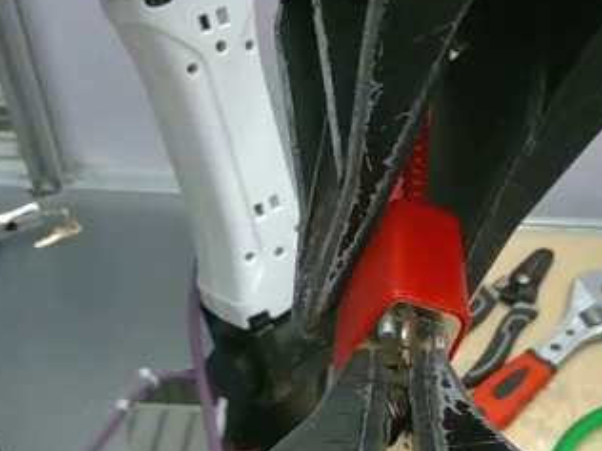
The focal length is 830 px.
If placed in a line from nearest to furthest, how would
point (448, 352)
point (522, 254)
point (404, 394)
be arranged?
point (404, 394) → point (448, 352) → point (522, 254)

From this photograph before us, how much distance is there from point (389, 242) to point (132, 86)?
25.52 inches

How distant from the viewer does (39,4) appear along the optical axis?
0.730m

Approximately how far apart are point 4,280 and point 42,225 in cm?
6.7

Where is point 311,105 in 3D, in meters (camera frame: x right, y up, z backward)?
(0.003, 0.027, -0.189)

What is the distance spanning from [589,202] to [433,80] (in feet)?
2.330

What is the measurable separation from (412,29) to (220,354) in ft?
1.269

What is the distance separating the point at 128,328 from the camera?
680mm

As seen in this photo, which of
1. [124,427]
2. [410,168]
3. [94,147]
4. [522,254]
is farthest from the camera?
[94,147]

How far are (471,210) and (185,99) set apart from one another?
0.271 meters

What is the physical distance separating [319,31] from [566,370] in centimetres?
51.9

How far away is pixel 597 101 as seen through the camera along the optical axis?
0.153 meters

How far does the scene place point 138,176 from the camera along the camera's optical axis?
0.824 meters

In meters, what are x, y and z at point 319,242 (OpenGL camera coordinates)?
(0.004, -0.004, -0.177)

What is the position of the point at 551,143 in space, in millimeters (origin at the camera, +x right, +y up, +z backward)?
(49, 16, -158)

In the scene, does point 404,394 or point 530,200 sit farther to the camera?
point 530,200

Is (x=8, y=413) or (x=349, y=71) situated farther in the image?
(x=8, y=413)

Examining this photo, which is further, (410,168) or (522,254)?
(522,254)

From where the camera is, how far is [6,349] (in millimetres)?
670

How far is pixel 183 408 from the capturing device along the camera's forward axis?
2.021 ft

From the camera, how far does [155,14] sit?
1.283 ft

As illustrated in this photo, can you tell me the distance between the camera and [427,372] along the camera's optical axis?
0.404ft

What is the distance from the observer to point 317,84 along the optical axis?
18.7 centimetres
